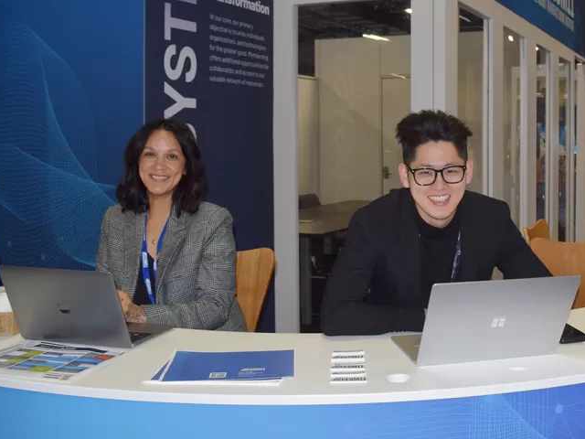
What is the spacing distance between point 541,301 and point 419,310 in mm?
490

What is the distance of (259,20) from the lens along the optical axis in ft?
15.1

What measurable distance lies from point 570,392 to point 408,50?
3112mm

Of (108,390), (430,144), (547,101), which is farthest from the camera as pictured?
(547,101)

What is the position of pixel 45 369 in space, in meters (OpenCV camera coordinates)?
(-0.60, 0.37, 1.91)

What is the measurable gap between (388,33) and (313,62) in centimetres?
48

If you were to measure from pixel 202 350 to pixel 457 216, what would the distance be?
1019mm

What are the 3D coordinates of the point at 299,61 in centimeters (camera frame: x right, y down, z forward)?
(4, -96, 477)

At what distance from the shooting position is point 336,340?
220 centimetres

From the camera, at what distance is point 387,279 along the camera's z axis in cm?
257

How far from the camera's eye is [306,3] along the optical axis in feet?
15.5

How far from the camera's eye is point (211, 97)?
159 inches

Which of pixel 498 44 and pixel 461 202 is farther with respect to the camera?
pixel 498 44

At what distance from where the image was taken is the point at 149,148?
3000 mm

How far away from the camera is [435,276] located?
2.60 metres

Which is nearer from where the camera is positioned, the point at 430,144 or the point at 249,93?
the point at 430,144

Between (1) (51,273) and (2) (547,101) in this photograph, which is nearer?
(1) (51,273)

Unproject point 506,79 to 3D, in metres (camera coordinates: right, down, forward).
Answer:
(1.70, -1.12, 6.22)

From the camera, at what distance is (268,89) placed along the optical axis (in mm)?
4714

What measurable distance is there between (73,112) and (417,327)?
7.06ft

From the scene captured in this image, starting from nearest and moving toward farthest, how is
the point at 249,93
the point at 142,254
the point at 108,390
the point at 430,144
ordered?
1. the point at 108,390
2. the point at 430,144
3. the point at 142,254
4. the point at 249,93

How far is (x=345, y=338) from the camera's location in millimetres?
2223

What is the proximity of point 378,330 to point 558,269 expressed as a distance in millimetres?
1493
